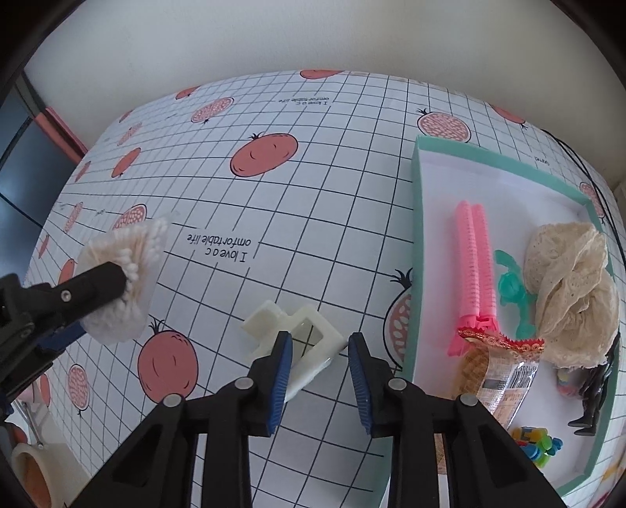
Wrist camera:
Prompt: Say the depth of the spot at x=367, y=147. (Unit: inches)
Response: The spot at x=367, y=147 is at a depth of 7.9 in.

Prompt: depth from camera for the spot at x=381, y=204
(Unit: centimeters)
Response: The spot at x=381, y=204 appears at a camera distance of 17.8 cm.

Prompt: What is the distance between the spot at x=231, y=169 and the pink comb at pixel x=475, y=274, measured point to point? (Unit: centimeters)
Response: The spot at x=231, y=169 and the pink comb at pixel x=475, y=274 are 23.1 cm apart.

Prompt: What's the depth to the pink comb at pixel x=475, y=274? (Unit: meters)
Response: Measured from the camera, the pink comb at pixel x=475, y=274 is 0.124 m away.

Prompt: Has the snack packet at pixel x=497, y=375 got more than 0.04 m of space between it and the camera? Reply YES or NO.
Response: YES

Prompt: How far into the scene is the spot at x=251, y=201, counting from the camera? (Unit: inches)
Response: The spot at x=251, y=201 is at a depth of 7.7 in.

